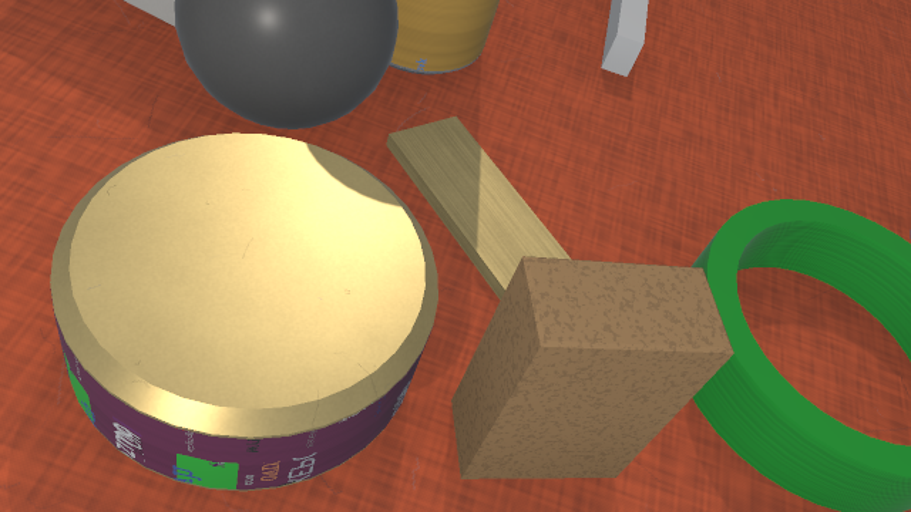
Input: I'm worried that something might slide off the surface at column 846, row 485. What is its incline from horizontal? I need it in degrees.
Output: 90
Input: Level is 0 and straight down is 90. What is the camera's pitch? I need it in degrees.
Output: 49
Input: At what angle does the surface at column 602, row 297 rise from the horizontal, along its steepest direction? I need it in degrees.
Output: 0
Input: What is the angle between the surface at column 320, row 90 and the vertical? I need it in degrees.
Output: 0
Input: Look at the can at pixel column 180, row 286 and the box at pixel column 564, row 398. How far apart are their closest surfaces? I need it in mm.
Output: 12
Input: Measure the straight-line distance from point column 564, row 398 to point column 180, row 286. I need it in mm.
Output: 84
